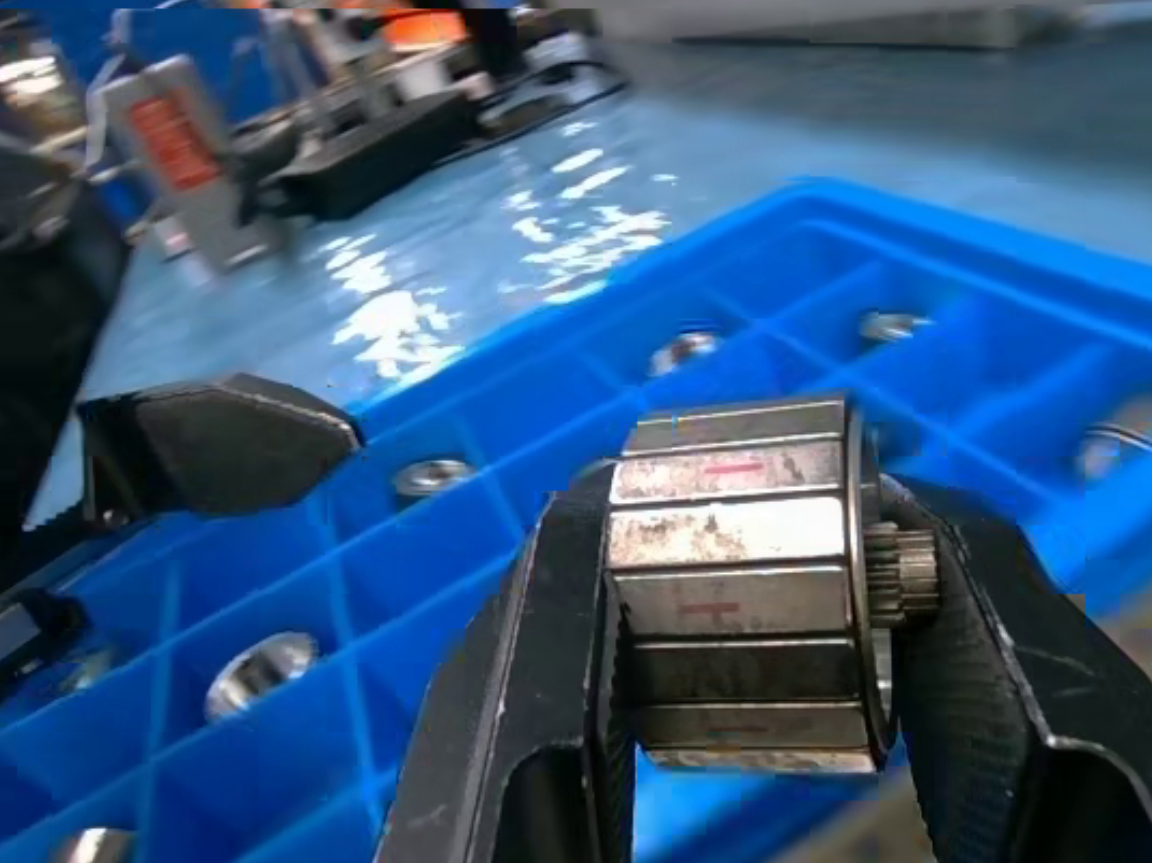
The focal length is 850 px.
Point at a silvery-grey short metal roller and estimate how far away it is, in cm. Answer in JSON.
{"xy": [761, 573], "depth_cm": 7.3}
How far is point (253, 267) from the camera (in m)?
0.80
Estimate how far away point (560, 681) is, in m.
0.06
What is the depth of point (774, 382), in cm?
29.8
